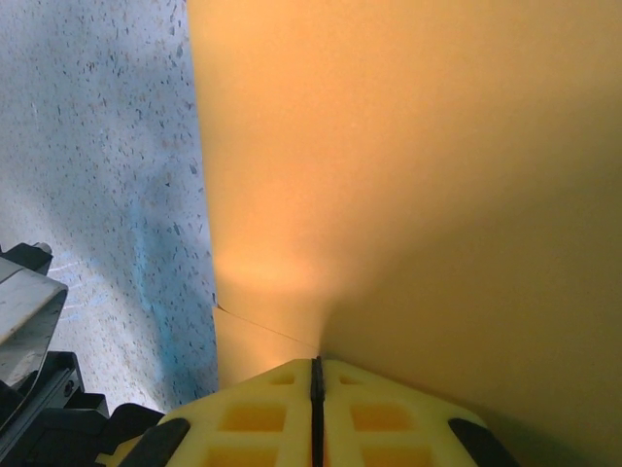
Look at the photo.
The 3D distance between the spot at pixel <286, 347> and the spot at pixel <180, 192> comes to 6 centimeters.
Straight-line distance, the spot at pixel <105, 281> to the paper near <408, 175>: 20 centimeters.
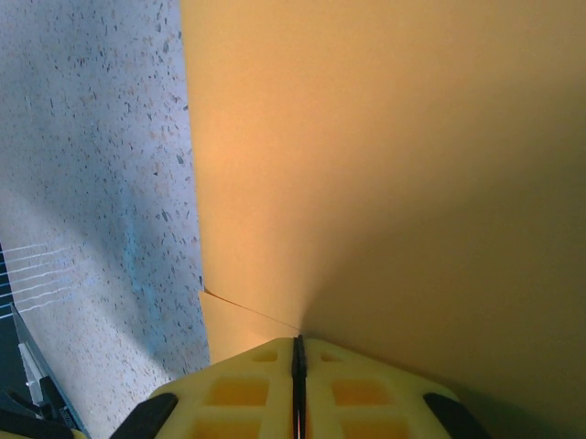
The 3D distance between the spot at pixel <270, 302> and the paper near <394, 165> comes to 6 centimeters.
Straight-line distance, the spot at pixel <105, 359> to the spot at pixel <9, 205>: 27 centimeters.
